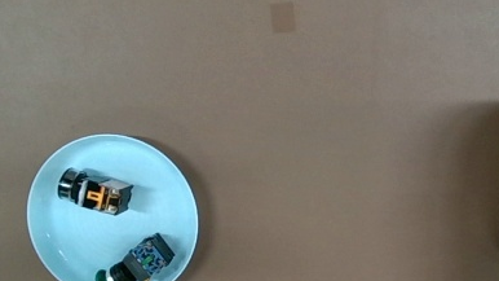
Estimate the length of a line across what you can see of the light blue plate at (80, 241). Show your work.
True span ≈ 18.1 cm
Edge pixels: (27, 218), (197, 218)
Span in pixels = 197 - 27 = 170 px
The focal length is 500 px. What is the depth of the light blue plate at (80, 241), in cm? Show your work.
Distance from the camera = focal length × true span / span in pixels = 500 × 18.1 / 170 = 53.2 cm
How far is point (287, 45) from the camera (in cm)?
51.6
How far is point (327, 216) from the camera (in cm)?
54.3
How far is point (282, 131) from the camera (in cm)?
53.0
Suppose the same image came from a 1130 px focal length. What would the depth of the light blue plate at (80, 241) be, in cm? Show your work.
Distance from the camera = focal length × true span / span in pixels = 1130 × 18.1 / 170 = 120.3 cm
